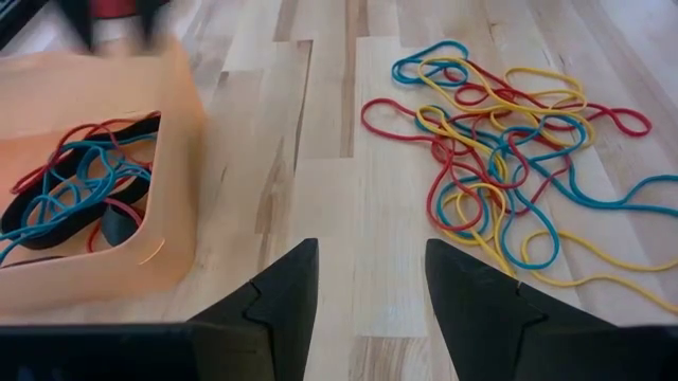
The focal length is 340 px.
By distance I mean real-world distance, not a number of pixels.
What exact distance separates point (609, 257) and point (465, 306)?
181 millimetres

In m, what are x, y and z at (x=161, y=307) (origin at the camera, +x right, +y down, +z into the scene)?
(-0.111, 0.070, 0.209)

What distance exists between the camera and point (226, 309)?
0.204 ft

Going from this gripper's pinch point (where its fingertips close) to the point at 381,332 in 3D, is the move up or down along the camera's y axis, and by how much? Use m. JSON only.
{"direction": "down", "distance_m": 0.059}

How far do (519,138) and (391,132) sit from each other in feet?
0.315

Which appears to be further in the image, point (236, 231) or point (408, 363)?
point (236, 231)

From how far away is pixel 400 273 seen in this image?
21.0 cm

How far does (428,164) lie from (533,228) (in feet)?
0.264

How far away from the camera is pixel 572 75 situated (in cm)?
29.1

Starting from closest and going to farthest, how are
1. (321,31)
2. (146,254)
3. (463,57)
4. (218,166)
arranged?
(146,254)
(218,166)
(463,57)
(321,31)

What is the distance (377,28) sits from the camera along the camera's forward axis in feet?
1.147

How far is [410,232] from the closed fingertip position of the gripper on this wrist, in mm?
119

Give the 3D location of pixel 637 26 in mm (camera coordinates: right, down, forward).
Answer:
(276, -156, 318)

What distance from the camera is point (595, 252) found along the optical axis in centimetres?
20.6

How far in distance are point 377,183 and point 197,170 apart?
0.135 metres

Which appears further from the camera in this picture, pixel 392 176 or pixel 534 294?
pixel 392 176

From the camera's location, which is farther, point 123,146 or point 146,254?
point 123,146

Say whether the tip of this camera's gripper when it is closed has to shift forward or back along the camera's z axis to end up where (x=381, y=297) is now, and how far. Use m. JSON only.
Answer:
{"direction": "forward", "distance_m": 0.093}

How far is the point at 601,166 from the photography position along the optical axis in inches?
9.43

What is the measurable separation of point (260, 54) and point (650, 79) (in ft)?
1.133

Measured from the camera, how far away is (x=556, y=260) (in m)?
0.206

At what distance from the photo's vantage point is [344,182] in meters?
0.250

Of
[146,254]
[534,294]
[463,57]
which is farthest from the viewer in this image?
[463,57]

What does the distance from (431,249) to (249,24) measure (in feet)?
1.184

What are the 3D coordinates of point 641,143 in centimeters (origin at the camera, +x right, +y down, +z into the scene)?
(21.8, -3.7, 24.7)

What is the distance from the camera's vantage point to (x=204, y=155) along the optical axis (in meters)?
0.275

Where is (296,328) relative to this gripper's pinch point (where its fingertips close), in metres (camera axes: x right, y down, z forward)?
(-0.020, 0.011, -0.034)
